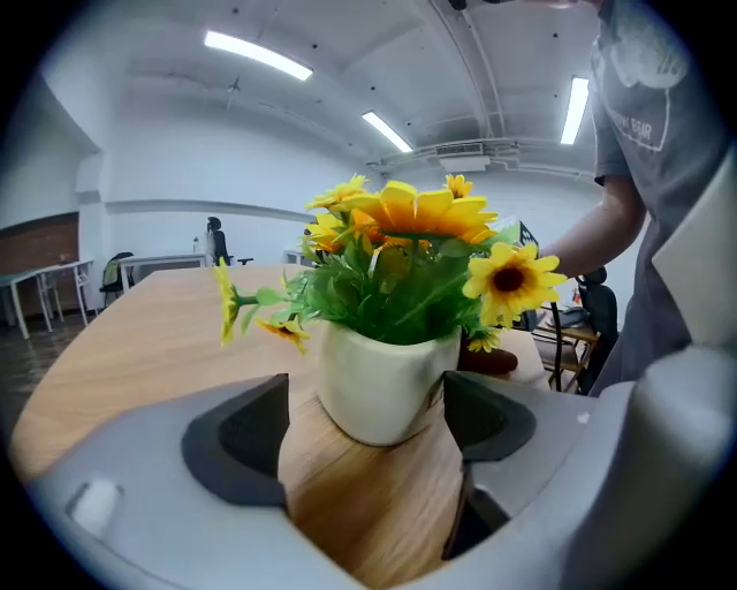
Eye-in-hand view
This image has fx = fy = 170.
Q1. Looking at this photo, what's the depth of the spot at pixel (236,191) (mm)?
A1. 2110 mm

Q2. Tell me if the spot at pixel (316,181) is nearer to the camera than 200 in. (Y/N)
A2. Y

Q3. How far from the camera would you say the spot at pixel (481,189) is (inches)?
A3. 118.9 in

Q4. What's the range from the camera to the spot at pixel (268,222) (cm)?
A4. 268.8 cm

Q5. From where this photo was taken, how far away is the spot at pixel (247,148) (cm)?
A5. 194.2 cm

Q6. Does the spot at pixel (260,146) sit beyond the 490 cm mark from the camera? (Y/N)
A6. N

